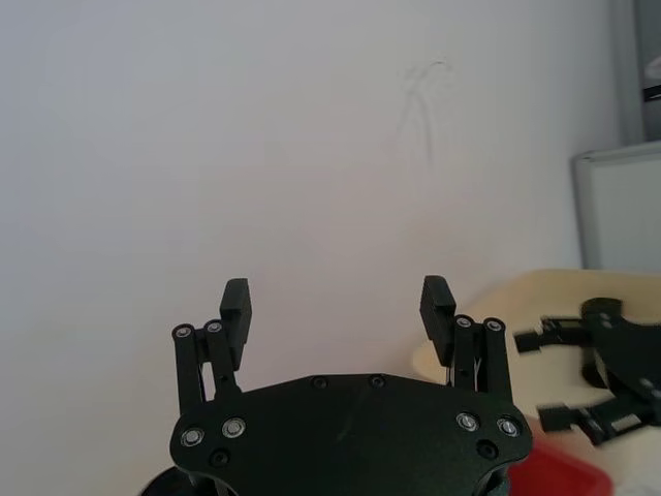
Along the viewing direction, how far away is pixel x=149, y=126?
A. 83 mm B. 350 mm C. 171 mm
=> B.
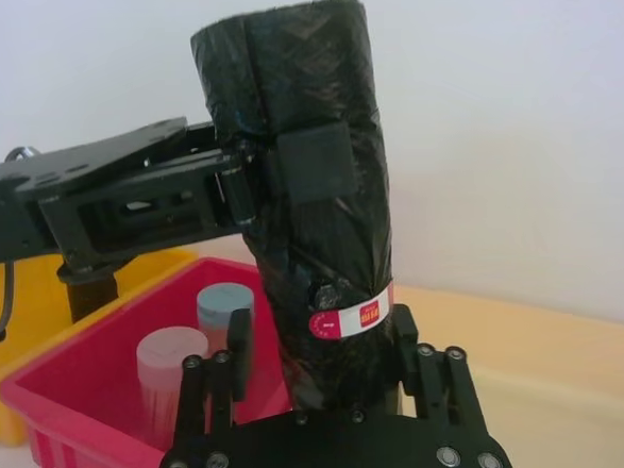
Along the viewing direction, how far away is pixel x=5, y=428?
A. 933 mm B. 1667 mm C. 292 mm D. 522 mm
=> C.
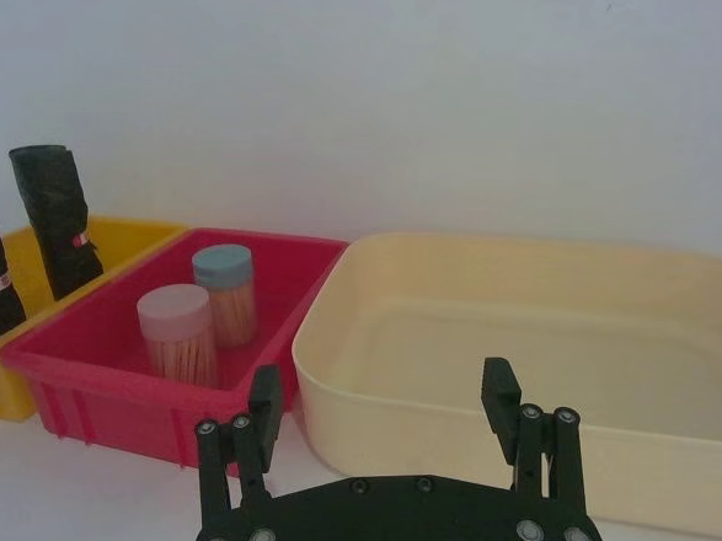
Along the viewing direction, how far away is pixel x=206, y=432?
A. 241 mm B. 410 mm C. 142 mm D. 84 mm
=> C.
